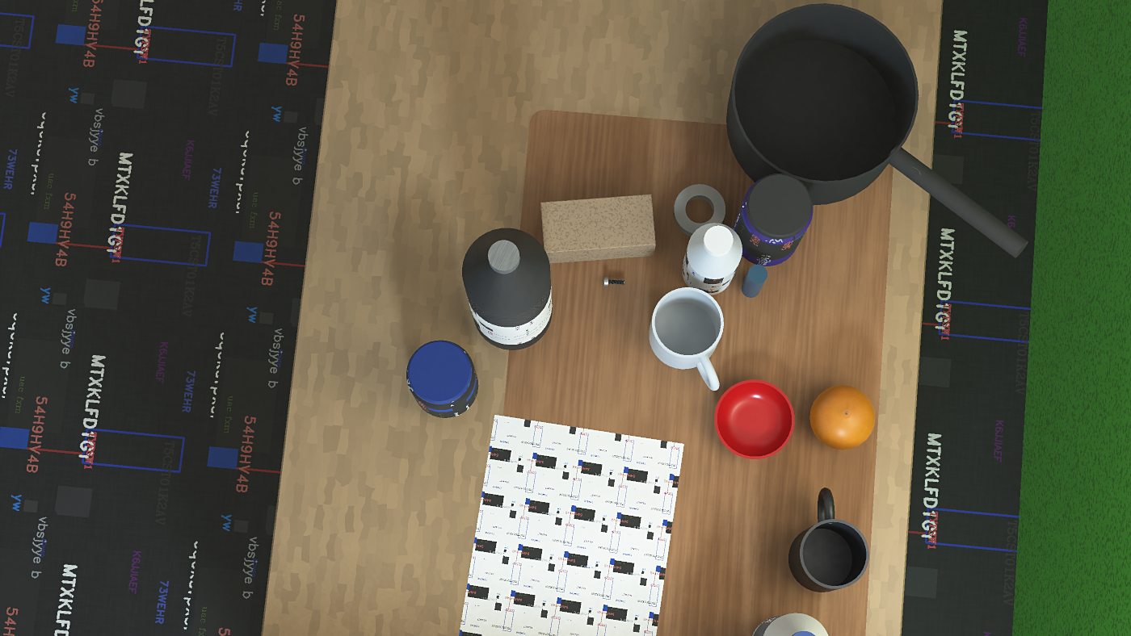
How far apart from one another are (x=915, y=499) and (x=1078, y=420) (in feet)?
1.26

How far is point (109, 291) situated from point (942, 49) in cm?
136.1

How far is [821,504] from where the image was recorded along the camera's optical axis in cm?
214.8

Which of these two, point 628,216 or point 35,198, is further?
point 35,198

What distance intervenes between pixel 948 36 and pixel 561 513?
1.34 metres

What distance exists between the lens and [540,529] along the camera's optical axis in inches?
85.85

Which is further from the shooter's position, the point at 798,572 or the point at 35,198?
the point at 35,198

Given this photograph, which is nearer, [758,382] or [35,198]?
[758,382]

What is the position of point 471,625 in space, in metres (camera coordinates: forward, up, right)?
(2.163, -0.332, -0.102)

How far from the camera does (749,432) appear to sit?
2194mm

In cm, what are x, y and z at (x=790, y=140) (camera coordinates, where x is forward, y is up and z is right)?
(225.0, 20.0, 25.2)

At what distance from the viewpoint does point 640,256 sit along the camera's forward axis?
222.8 cm

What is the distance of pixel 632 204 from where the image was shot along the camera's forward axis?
2.18m

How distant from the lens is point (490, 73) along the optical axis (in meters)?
2.27

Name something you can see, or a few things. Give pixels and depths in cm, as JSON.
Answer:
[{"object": "bowl", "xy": [754, 419], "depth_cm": 219.7}, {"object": "jar", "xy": [773, 219], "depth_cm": 208.6}]

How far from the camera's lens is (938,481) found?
120.42 inches

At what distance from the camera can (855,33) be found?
2.22 m

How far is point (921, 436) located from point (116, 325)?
1.25m
